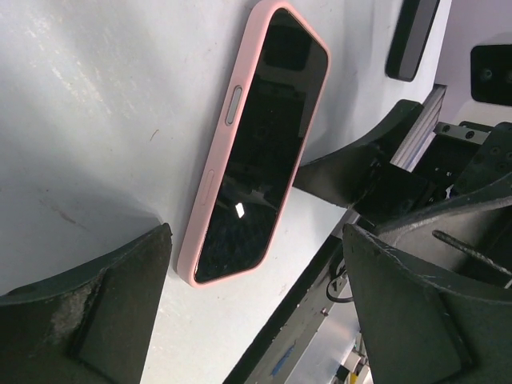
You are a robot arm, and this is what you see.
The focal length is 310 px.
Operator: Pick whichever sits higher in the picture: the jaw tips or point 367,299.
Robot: The jaw tips.
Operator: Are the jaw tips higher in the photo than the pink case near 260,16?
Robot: No.
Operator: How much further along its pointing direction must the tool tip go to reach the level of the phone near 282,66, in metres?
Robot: 0.069 m.
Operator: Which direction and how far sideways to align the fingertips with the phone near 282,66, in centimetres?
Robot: Right 1.4 cm.
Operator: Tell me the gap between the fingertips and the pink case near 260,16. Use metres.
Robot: 0.098 m.
